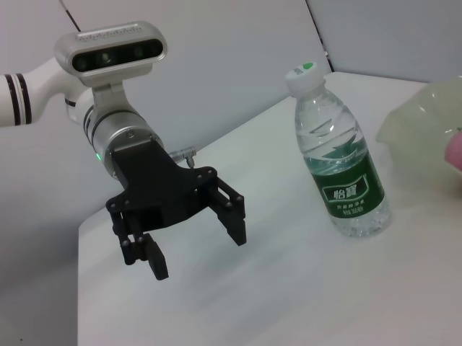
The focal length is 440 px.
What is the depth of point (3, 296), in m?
0.828
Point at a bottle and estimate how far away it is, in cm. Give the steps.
Pixel: (339, 162)
Edge pixels: (300, 65), (369, 234)
Size in the image = √((369 − 300)² + (234 − 65)²) = 183 px
True size ≈ 18.0 cm
Distance = focal length × true size ÷ size in the image = 440 × 18.0 ÷ 183 = 43.3 cm
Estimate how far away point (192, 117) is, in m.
0.879
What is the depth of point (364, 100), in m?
0.723
